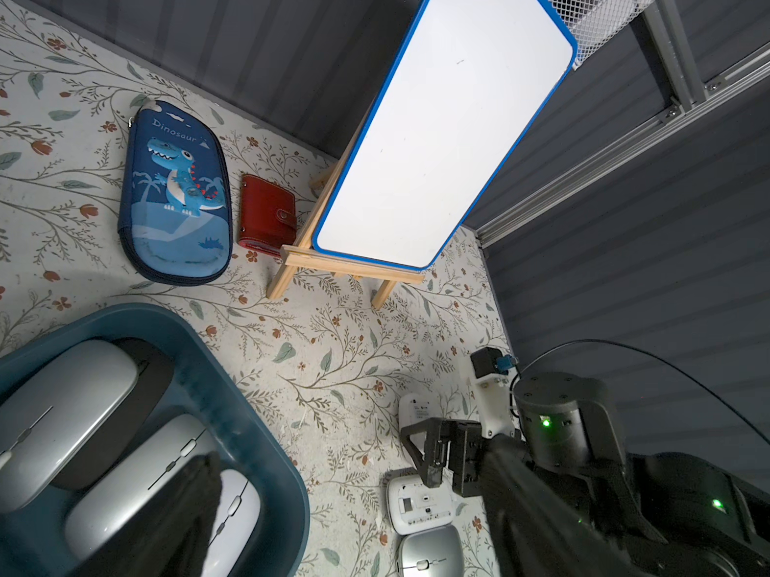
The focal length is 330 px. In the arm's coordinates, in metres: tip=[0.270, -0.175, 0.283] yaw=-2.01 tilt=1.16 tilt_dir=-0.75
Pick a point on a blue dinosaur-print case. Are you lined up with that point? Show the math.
Blue dinosaur-print case: at (176, 223)
Where the gripper would land, going straight down: (163, 504)
Offset right in the picture ≈ -0.062 m (as if seen from straight overhead; perspective puts the point's pixel right of the landing spot)
Offset up in the picture ≈ 0.233 m
Picture right, in the arm's axes = (cos(yaw), sin(yaw)) = (cos(-2.01), sin(-2.01)) = (-0.425, -0.905)
Picture up, in the arm's axes = (-sin(yaw), cos(yaw)) = (0.905, -0.425)
Move = offset right · picture right + offset up · picture up = -0.062 · (-0.425, -0.905) + 0.233 · (0.905, -0.425) = (0.237, -0.043) m
New position = tip + move = (0.270, -0.175) + (0.237, -0.043) = (0.507, -0.218) m
Length of the move = √(0.237² + (-0.043)²) = 0.241 m
Lined up (within 0.02 m)? 0.241 ≥ 0.02, so no
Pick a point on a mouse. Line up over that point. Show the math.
Mouse: at (22, 445)
Where the gripper would land, going straight down: (163, 504)
Offset right in the picture ≈ -0.100 m
Offset up in the picture ≈ 0.027 m
Picture right, in the arm's axes = (cos(yaw), sin(yaw)) = (cos(-2.01), sin(-2.01)) = (-0.425, -0.905)
Picture up, in the arm's axes = (-sin(yaw), cos(yaw)) = (0.905, -0.425)
Move = offset right · picture right + offset up · picture up = -0.100 · (-0.425, -0.905) + 0.027 · (0.905, -0.425) = (0.067, 0.079) m
New position = tip + move = (0.270, -0.175) + (0.067, 0.079) = (0.337, -0.096) m
Length of the move = √(0.067² + 0.079²) = 0.104 m
Already lined up (within 0.02 m)? 0.104 ≥ 0.02, so no
